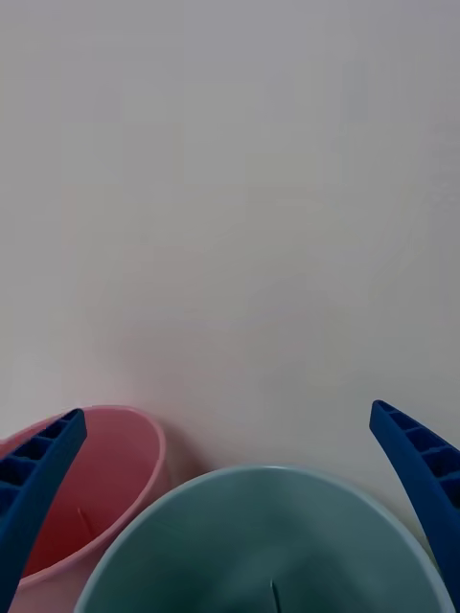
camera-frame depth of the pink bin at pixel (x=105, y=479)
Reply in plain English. 14.1 inches or so.
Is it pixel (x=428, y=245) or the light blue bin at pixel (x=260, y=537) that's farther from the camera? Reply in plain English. It would be the light blue bin at pixel (x=260, y=537).
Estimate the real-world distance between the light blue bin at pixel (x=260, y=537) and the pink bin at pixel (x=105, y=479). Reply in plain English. I get 7.0 inches.
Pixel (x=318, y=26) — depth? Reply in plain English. The depth is 6.6 inches.
